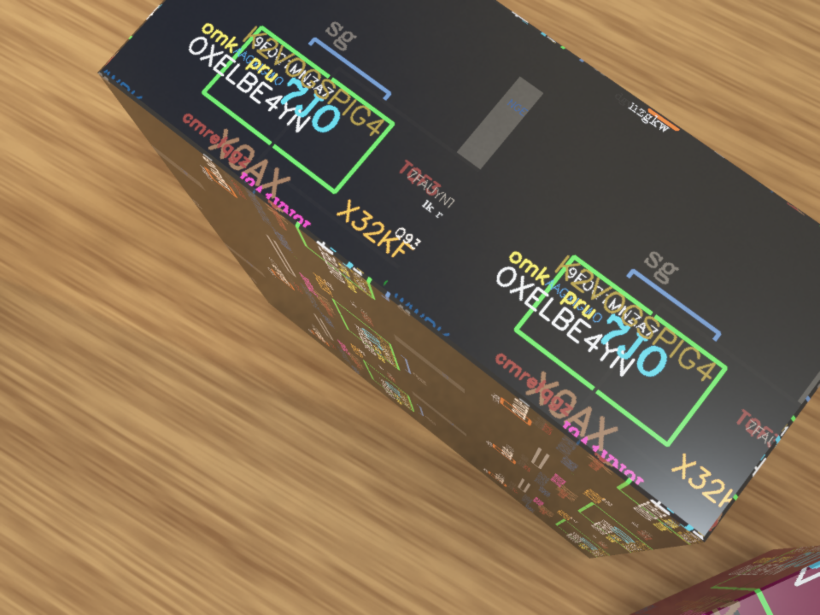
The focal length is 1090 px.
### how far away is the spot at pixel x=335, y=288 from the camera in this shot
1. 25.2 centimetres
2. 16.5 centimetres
1

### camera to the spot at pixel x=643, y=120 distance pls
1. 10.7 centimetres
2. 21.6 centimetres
2

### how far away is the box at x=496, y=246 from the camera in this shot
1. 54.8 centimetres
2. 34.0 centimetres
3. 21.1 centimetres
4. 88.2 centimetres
3

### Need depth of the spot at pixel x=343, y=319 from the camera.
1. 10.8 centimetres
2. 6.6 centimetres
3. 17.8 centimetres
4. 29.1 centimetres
4

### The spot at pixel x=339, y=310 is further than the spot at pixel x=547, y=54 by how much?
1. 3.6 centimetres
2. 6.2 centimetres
2

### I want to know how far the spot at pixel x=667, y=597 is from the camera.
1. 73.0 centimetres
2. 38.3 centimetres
2

